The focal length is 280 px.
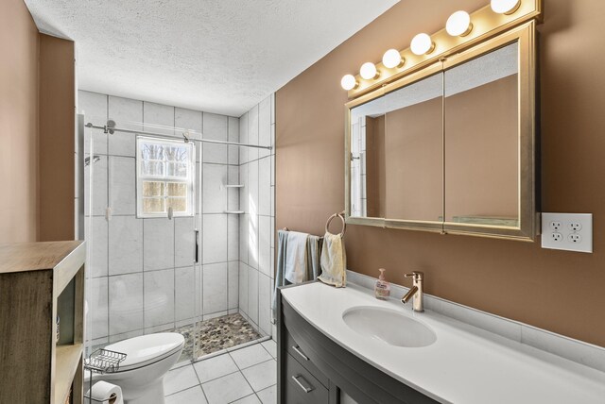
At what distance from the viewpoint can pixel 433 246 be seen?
1257mm

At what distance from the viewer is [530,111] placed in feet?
2.96

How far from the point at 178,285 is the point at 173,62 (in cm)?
184

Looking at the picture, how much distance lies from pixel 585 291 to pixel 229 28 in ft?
6.63

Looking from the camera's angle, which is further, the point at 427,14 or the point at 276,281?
the point at 276,281

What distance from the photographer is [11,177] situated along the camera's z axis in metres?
1.34

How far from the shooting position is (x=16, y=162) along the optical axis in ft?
4.58

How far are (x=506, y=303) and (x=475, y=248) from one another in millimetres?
212

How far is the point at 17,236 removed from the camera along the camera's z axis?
140 cm

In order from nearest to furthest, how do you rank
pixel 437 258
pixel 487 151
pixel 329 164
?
pixel 487 151 → pixel 437 258 → pixel 329 164

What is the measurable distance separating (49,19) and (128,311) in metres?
2.07

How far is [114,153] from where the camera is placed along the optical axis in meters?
2.18

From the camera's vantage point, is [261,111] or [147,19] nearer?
[147,19]

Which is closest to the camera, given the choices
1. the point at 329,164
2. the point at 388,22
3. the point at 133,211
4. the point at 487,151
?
the point at 487,151

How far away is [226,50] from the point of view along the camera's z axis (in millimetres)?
1918

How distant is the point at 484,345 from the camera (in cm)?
96

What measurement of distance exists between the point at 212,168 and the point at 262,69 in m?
1.37

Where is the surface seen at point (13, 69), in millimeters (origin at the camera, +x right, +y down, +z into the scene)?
(-1389, -639, 1344)

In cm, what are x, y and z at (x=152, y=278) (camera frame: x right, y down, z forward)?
(-129, 66, 241)

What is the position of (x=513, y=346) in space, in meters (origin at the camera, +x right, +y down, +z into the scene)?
(0.73, 0.50, 0.96)

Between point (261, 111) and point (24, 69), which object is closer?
point (24, 69)

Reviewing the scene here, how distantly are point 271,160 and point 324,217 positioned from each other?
982 mm

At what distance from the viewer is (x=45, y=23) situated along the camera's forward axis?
1.64 metres
